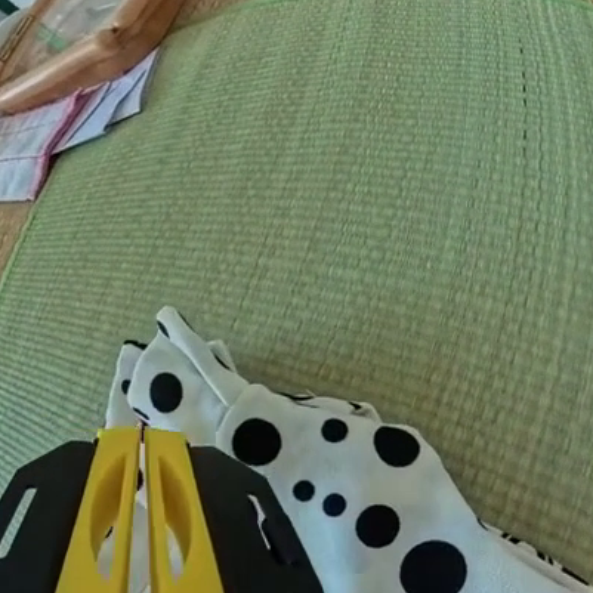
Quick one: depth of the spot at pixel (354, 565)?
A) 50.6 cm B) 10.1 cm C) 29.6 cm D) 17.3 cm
D
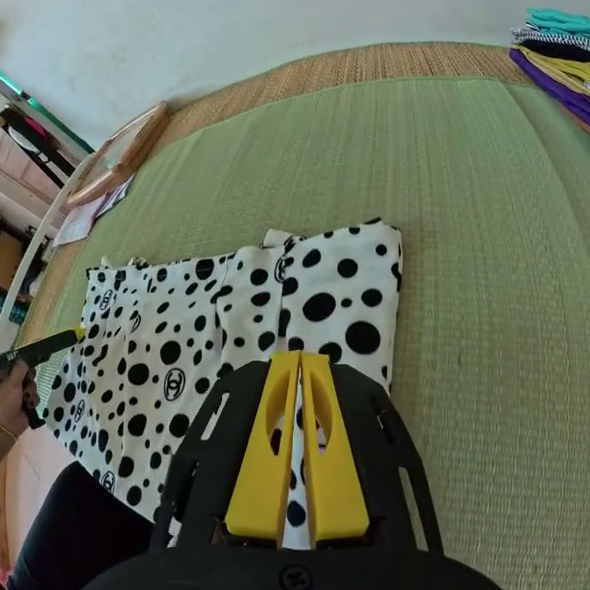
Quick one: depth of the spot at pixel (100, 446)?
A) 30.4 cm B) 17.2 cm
A
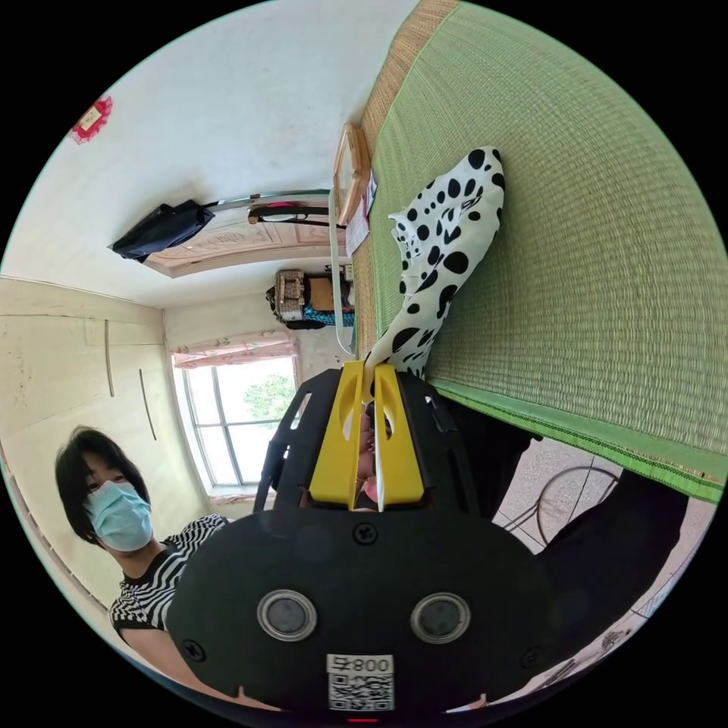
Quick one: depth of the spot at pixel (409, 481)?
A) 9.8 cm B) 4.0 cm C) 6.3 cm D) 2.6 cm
C
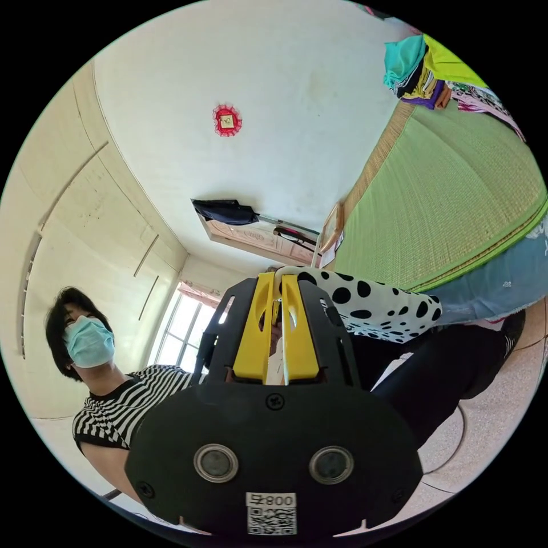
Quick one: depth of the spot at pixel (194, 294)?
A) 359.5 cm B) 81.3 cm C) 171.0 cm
A
